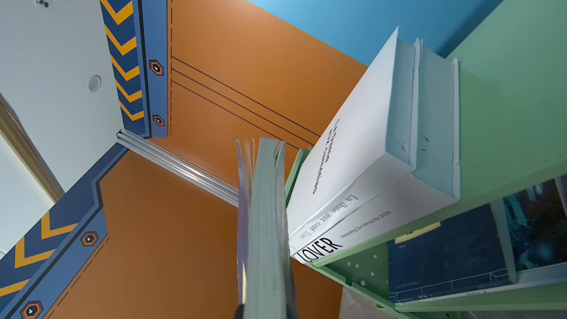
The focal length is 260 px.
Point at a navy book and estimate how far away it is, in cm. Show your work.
Location: (450, 259)
Edges: (388, 263), (510, 241)
Span in pixels = √((510 − 388)² + (263 − 241)²) = 124 px
True span ≈ 17.7 cm
Depth = focal length × true span ÷ span in pixels = 260 × 17.7 ÷ 124 = 37.1 cm
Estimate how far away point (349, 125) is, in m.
0.29
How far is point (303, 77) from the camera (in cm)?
57.6
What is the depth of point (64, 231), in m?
0.77
